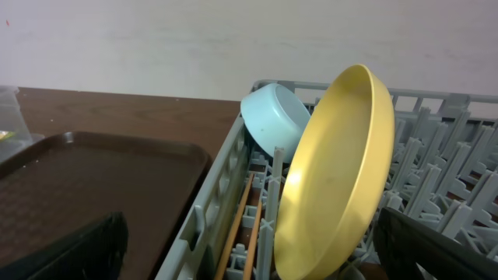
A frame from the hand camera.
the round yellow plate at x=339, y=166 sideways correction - right: 3.4 inches
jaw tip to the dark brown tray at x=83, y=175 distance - 14.5 inches
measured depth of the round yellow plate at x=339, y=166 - 9.4 inches
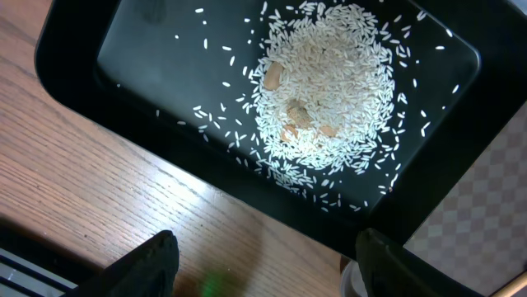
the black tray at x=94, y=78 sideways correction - left: 4.9 inches
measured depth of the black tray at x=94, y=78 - 7.6 inches
